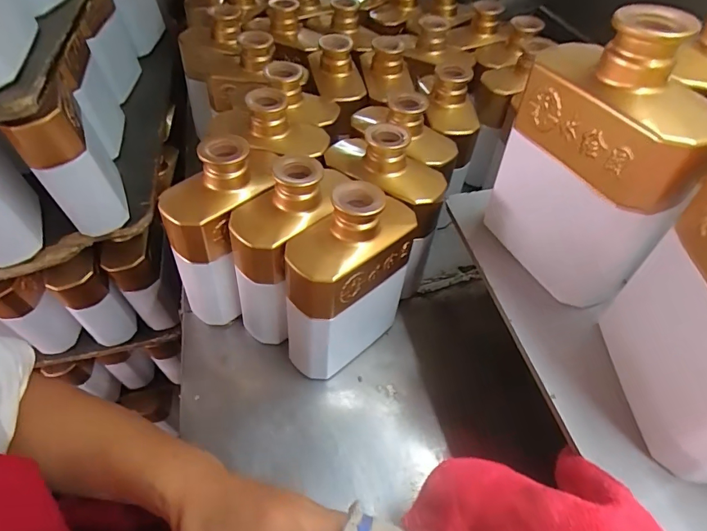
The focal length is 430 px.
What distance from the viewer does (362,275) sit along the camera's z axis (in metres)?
0.308

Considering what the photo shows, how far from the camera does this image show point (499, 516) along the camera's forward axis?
224 millimetres

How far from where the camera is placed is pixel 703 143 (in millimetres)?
208

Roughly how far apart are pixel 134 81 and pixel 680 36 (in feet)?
2.416

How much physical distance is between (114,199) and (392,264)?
0.990ft

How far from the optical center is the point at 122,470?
27.2 cm

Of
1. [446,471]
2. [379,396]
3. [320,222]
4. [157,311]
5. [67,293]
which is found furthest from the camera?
[157,311]

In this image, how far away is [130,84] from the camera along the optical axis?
706 millimetres

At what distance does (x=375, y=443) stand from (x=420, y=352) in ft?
0.565

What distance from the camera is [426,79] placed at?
48.2 centimetres

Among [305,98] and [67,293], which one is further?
[67,293]

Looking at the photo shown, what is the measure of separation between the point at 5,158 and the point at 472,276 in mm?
521

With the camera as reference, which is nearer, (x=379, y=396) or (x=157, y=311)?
(x=379, y=396)

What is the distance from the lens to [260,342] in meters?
0.406

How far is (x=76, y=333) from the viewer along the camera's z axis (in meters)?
0.556

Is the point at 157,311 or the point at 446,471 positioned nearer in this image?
the point at 446,471

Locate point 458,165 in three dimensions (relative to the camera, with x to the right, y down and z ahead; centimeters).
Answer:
(10.9, -10.4, 45.1)

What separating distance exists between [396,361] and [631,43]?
0.286 metres

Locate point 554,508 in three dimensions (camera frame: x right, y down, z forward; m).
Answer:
(0.097, 0.117, 0.205)

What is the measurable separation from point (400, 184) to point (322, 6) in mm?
341

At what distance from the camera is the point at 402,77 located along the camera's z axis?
1.562ft

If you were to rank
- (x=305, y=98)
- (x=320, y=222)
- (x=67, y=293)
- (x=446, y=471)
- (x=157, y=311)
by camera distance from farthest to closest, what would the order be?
(x=157, y=311) → (x=67, y=293) → (x=305, y=98) → (x=320, y=222) → (x=446, y=471)

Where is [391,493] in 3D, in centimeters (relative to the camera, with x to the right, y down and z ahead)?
(2.9, 17.4, 32.3)
